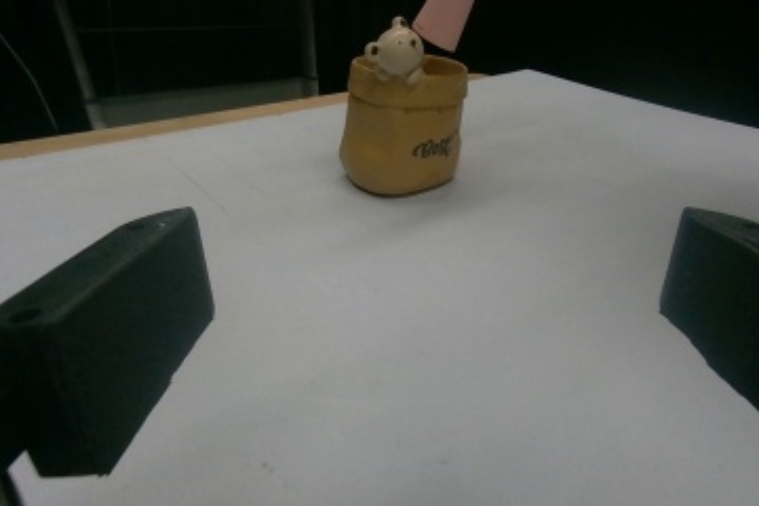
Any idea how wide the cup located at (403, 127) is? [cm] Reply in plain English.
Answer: The width across the cup located at (403, 127) works out to 7.3 cm.
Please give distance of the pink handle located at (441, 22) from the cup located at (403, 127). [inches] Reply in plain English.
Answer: The actual distance between the pink handle located at (441, 22) and the cup located at (403, 127) is close to 2.4 in.
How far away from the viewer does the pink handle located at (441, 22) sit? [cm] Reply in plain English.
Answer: Relative to the camera, the pink handle located at (441, 22) sits at a depth of 25.6 cm.
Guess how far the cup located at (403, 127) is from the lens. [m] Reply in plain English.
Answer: From where the picture was taken, the cup located at (403, 127) is about 0.279 m away.
